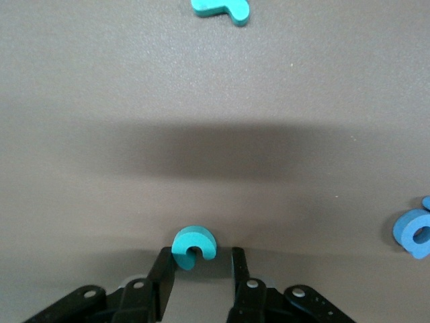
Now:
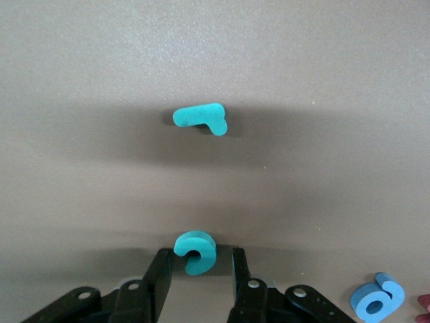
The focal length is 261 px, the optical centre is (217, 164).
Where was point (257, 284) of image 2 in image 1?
on the gripper
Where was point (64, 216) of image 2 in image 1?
[80, 127]
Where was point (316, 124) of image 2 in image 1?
[350, 13]
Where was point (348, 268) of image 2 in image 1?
[390, 190]
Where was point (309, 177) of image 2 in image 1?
[343, 78]
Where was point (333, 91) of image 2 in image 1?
out of view
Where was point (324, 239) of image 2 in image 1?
[361, 153]
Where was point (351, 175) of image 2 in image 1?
[391, 74]
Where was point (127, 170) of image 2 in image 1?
[145, 72]
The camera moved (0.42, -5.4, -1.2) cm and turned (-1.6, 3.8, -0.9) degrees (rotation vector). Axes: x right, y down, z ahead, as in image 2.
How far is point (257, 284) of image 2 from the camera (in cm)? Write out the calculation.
Same point in image 1: it moves with the camera, so can't triangulate
Estimated depth ≈ 11.5 cm
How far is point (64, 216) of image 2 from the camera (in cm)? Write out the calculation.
Same point in image 1: (80, 127)
Lens distortion: small
Without the rotation = (80, 127) rotated by (1.6, -3.8, 0.9) degrees = (57, 116)
Shift in y = 116 - 216 = -100 px
Pixels from centre = 116 - 164 = -48 px
Depth = (focal length * move down - pixels from centre * move ahead) / shift = (261 * (-5.4) - (-48) * (-1.2)) / (-100) = (-1409.4 - 57.6) / (-100) = -1467 / (-100) = 14.7 cm
